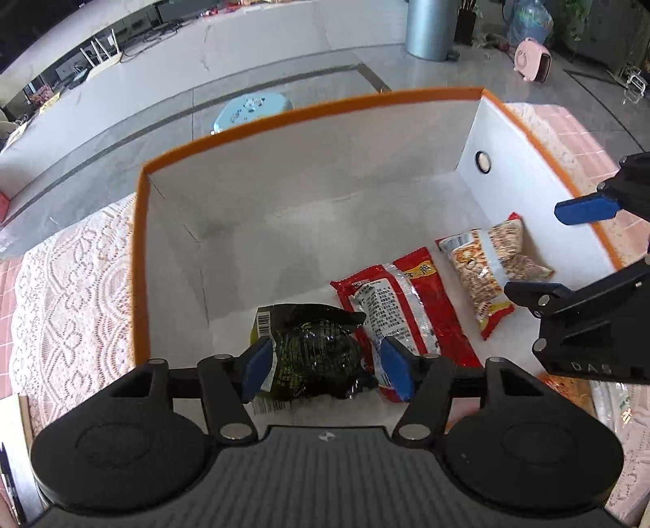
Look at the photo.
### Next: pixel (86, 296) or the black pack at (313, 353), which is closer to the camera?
The black pack at (313, 353).

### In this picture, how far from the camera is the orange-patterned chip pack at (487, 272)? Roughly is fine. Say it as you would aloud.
Twenty centimetres.

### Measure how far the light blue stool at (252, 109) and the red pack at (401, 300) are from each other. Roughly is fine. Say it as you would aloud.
Eighty centimetres.

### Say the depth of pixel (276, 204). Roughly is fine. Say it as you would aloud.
Twenty-seven centimetres.

